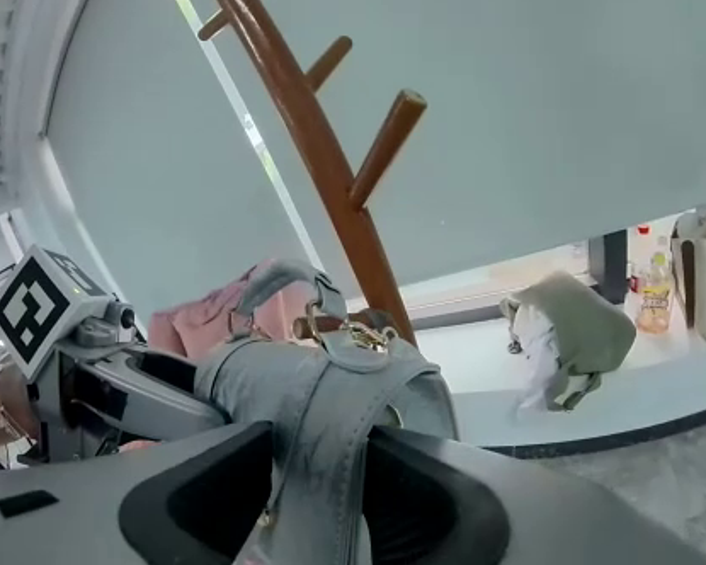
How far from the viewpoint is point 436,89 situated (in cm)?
51.2

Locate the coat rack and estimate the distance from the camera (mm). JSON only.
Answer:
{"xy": [276, 87], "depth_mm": 164}

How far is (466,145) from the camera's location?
55.2cm

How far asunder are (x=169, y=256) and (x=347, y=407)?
134.2 centimetres

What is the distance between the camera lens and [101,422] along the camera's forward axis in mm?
112

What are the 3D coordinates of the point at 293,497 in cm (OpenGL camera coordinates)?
(-2.4, -9.7, -9.3)

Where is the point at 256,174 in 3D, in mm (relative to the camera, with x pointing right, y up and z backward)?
(-296, 345, -742)

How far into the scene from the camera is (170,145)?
0.782 meters

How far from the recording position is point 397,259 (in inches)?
28.71

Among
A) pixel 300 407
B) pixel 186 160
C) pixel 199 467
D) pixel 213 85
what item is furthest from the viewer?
pixel 186 160

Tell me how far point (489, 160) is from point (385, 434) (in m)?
0.650

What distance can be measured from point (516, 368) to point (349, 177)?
0.683m

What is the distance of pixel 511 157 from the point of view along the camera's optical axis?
0.531 meters

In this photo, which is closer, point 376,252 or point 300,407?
point 300,407

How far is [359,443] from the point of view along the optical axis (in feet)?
0.283

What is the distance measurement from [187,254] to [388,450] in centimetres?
121.8

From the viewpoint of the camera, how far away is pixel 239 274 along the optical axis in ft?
3.154

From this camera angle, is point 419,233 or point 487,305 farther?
point 487,305
